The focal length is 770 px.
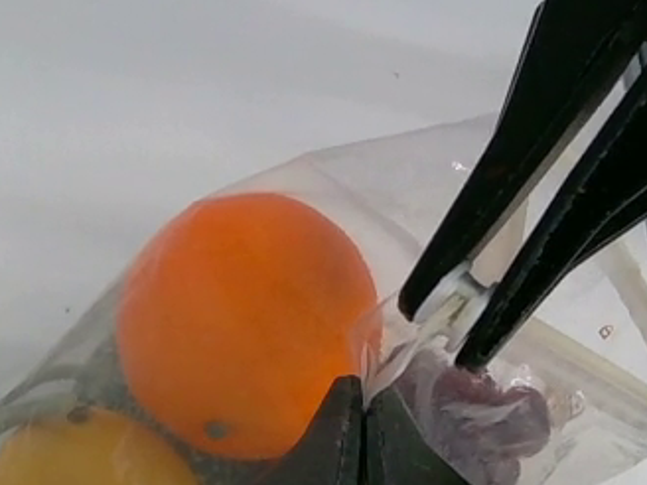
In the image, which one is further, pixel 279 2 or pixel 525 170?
pixel 279 2

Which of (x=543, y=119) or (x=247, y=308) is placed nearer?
(x=543, y=119)

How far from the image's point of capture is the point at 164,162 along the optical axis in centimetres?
45.6

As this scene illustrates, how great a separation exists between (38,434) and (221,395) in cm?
5.1

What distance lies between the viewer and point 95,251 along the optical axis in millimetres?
413

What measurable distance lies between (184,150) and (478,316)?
13.68 inches

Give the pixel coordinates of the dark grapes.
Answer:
(486, 411)

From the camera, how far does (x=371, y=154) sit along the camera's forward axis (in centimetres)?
48.4

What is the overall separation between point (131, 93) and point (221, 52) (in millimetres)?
71

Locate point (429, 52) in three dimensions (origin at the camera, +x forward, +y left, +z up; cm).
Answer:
(56.8, -7.7, 13.8)

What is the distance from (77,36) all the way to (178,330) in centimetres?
33.6

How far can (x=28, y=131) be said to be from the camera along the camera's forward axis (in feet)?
1.47

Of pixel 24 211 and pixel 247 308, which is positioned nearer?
pixel 247 308

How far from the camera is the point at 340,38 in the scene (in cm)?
55.3

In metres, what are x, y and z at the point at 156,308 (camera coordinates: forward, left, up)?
(0.219, 0.047, -0.019)

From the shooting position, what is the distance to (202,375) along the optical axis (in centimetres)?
21.1

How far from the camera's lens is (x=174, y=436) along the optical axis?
209mm

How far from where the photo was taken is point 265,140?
1.587 ft
